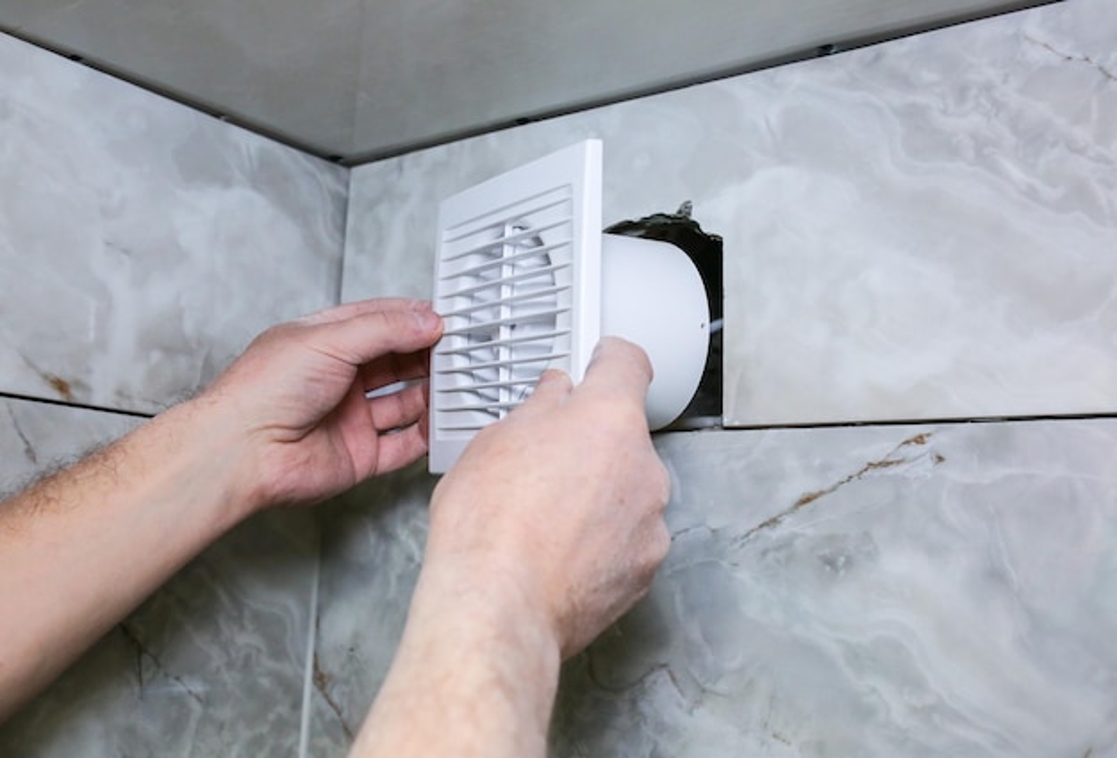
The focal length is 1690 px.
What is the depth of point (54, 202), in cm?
93.7
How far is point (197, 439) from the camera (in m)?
0.896
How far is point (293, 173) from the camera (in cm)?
107.6
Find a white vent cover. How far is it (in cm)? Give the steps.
Location: (512, 293)
Endpoints: (441, 471), (573, 147)
Span in the image = sqrt((573 - 441)^2 + (471 - 147)^2) = 350 px
Actual span ≈ 17.5 cm
Depth = focal length * actual span / span in the image = 1690 * 17.5 / 350 = 84.5 cm
